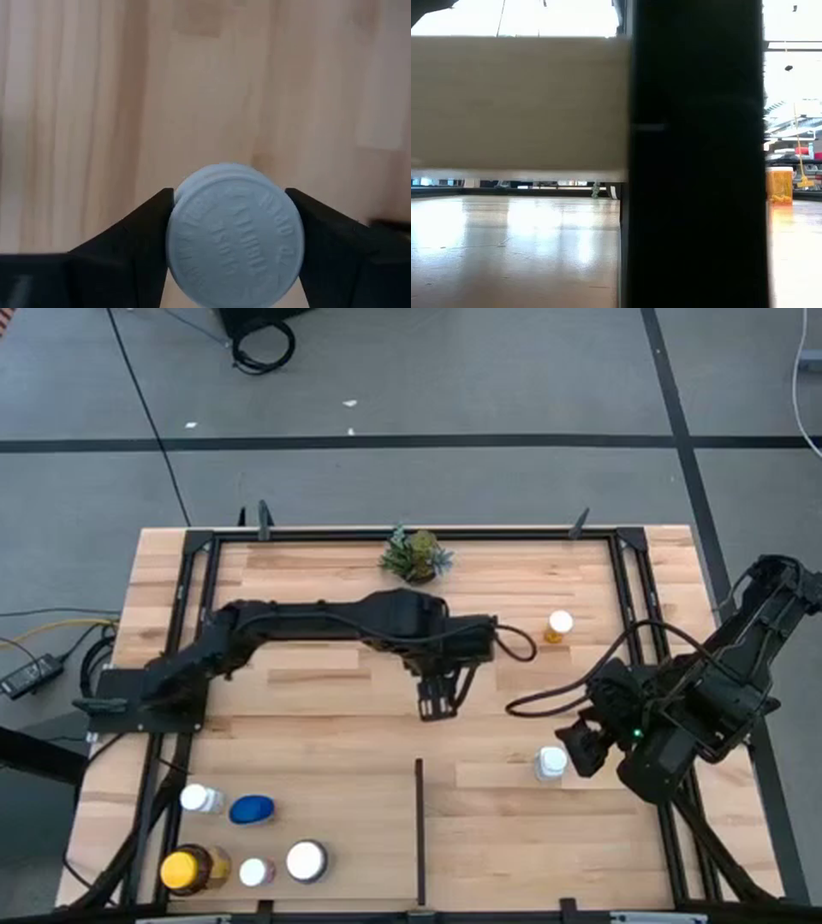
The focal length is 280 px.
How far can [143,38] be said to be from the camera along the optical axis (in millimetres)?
264

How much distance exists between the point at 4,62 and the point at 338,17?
32.2 centimetres

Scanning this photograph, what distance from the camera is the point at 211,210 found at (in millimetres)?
85

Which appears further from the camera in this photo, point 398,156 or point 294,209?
point 398,156

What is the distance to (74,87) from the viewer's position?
272mm

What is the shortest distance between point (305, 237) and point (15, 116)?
30.1cm

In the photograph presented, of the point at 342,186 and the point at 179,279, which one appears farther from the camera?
the point at 342,186

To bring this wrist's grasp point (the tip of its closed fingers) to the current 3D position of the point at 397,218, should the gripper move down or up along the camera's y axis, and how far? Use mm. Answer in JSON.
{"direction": "down", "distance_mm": 40}

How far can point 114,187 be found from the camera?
10.88 inches

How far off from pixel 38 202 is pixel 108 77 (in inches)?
5.79

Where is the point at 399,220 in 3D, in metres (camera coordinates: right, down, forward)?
(0.184, 0.063, 0.259)

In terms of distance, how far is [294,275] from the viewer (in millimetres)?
85

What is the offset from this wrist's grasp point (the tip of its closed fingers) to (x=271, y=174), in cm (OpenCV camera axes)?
(5.2, -0.1, 15.5)

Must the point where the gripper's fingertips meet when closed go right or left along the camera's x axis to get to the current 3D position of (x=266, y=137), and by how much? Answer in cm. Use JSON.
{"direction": "right", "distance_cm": 4.6}

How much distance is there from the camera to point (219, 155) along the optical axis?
26.6cm

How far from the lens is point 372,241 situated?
65 millimetres

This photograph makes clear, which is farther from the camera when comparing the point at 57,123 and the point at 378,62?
the point at 57,123

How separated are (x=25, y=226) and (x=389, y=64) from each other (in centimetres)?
39.0

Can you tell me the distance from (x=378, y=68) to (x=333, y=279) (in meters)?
0.243

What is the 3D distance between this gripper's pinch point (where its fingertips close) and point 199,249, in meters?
0.029

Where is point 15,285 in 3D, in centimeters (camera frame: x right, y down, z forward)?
(-2.4, 1.7, 3.5)

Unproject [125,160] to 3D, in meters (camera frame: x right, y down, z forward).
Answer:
(-0.079, 0.006, 0.273)

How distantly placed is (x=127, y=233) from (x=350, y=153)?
246 mm

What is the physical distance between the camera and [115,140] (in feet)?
0.895

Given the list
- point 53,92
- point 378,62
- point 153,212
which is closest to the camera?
point 153,212

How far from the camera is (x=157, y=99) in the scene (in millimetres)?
267

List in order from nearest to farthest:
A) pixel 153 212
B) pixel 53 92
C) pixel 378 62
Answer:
1. pixel 153 212
2. pixel 378 62
3. pixel 53 92
